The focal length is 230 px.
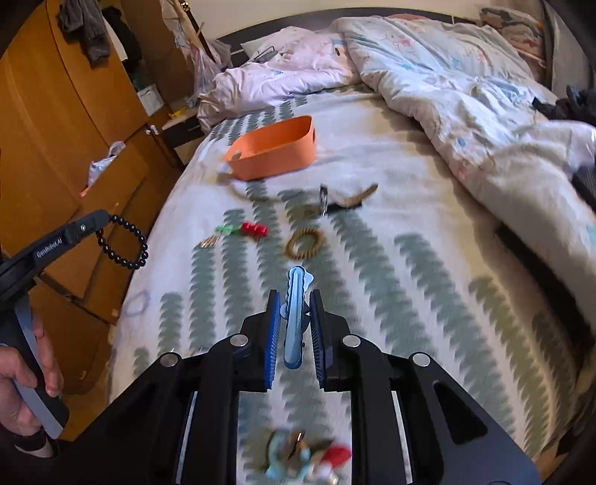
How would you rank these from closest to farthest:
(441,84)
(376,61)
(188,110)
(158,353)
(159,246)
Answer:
(158,353), (159,246), (441,84), (376,61), (188,110)

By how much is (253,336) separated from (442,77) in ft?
3.288

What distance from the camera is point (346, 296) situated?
25.5 centimetres

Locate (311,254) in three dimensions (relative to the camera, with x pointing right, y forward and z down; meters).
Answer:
(0.024, 0.315, 0.021)

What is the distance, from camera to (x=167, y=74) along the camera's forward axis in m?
1.220

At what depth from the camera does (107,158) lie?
2.680ft

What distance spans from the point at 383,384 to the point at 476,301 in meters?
0.248

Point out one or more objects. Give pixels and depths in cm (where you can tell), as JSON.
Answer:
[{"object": "orange basket", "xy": [276, 153], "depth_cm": 42.2}, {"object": "light blue hair clip", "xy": [295, 317], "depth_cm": 11.0}, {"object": "watch", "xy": [345, 202], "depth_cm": 35.7}, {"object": "tan coil ring", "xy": [304, 243]}]

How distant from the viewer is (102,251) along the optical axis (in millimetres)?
755

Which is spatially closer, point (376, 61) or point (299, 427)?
point (299, 427)

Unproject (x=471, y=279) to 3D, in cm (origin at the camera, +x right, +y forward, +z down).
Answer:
(22.3, 22.5, 5.1)

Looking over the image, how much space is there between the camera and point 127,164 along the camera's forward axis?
0.903 metres

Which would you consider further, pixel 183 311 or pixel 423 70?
pixel 423 70

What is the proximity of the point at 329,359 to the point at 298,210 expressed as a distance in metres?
0.328

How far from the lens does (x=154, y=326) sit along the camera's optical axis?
30.6 cm

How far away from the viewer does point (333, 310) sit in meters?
0.251

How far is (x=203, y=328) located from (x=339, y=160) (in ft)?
1.279

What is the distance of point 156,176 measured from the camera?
136.7 centimetres
